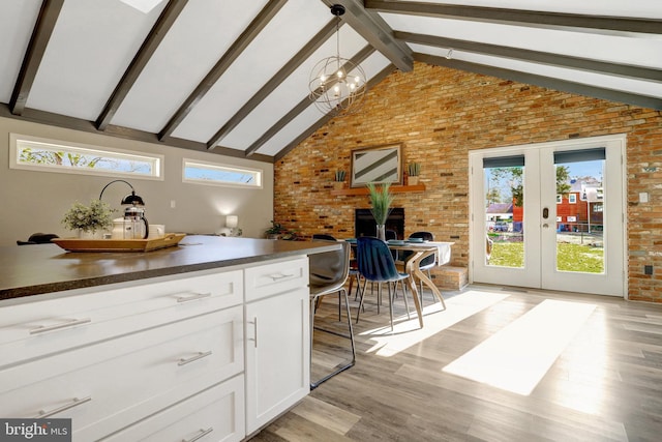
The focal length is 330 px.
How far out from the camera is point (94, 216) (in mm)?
1668

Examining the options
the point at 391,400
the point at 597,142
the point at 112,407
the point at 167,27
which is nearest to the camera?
the point at 112,407

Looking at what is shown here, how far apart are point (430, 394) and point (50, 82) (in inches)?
206

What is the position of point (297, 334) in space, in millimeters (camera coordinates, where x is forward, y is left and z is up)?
(1754, 180, -608)

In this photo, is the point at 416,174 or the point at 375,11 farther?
the point at 416,174

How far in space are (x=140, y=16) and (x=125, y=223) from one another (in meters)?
2.98

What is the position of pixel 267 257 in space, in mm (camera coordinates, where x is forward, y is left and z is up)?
(1518, 294, -167)

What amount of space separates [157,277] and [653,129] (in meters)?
5.39

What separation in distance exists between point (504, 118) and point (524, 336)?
327cm

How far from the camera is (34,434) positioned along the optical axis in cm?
87

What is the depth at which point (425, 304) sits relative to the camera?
13.1 feet

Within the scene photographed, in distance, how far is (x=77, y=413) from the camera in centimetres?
96

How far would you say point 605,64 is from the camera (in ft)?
11.3

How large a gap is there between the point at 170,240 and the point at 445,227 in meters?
4.34

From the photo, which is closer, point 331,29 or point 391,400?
point 391,400

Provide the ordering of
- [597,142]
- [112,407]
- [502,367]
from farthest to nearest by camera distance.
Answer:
[597,142] > [502,367] > [112,407]

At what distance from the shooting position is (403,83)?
18.6 ft

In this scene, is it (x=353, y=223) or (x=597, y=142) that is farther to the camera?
(x=353, y=223)

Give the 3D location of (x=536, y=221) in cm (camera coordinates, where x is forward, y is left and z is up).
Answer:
(466, -291, 0)

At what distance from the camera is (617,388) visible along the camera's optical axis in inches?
78.2

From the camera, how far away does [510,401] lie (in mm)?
1875

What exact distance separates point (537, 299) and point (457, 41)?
343cm

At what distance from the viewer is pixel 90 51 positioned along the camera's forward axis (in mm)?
3725
